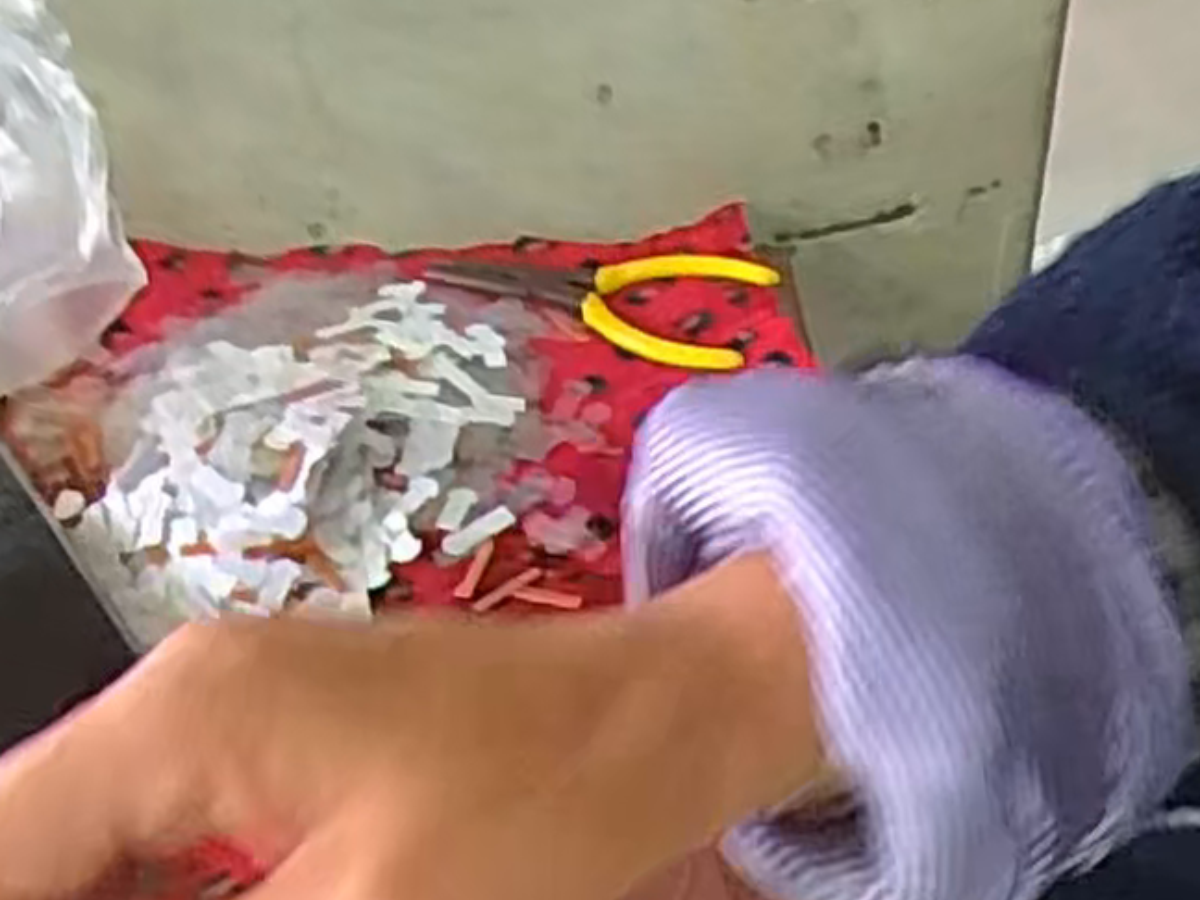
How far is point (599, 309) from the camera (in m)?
0.516
